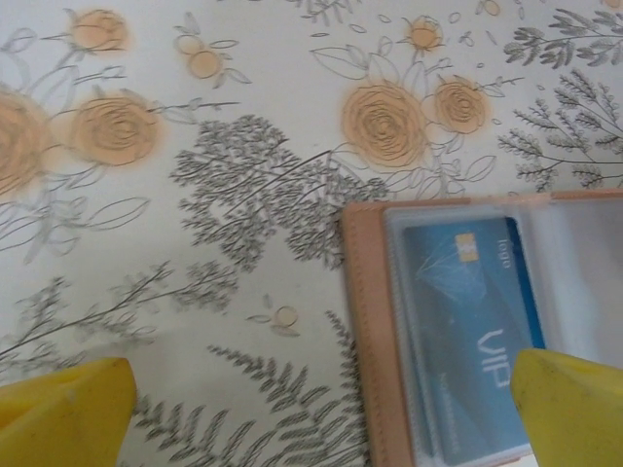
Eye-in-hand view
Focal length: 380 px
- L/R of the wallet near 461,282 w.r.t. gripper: right
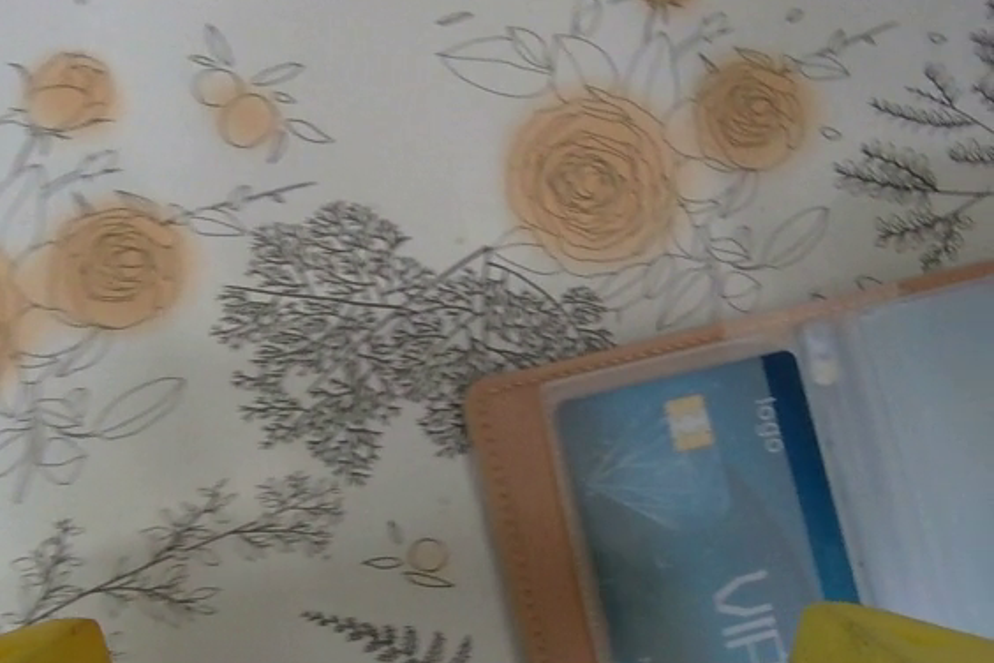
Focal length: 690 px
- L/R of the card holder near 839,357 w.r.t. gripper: right
